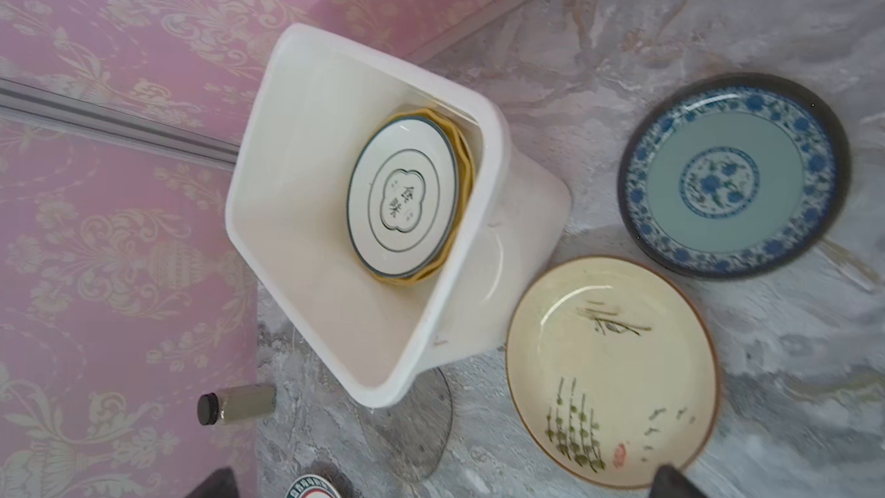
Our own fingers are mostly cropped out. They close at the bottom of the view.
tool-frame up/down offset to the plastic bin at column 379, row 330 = 0.18 meters down.
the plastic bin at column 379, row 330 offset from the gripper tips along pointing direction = 0.29 meters.
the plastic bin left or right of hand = Left.
